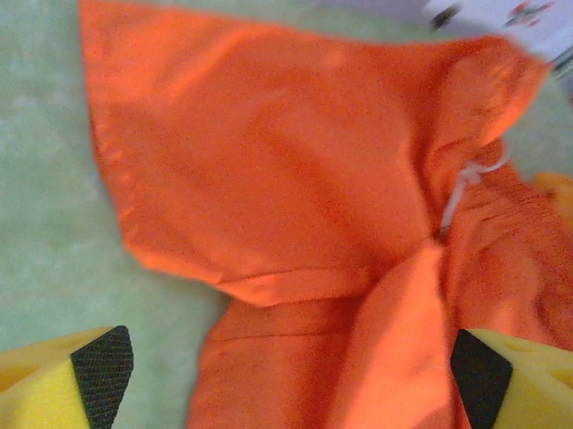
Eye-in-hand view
Along where the gripper points, the separation between its tips and the white drawstring at x=472, y=170 is 278 millimeters.
The white drawstring at x=472, y=170 lies to the gripper's right.
To be level with the cloth at x=281, y=164, the gripper must still advance 216 millimeters.
